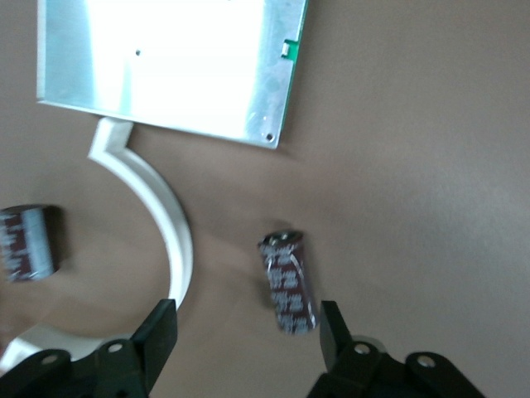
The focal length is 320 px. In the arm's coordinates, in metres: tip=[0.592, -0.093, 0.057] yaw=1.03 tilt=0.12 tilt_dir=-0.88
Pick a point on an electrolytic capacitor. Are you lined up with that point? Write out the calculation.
Electrolytic capacitor: pixel (282, 246)
Spot straight below the gripper: (256, 273)
Gap right in the picture ≈ 0.019 m
Gap up in the picture ≈ 0.027 m
Picture right, in the arm's axes = (cos(yaw), sin(yaw)) = (cos(1.03), sin(1.03)) = (0.515, 0.857)
Picture up, in the arm's axes = (-sin(yaw), cos(yaw)) = (-0.857, 0.515)
Move = gap right × picture right + gap up × picture up = 0.019 × (0.515, 0.857) + 0.027 × (-0.857, 0.515) = (-0.013, 0.030) m
Target = tip + move = (0.592, -0.093) + (-0.013, 0.030) = (0.579, -0.063) m
Distance to move = √((-0.013)² + 0.030²) = 0.033 m
Lined up (within 0.02 m)? 0.033 ≥ 0.02, so no
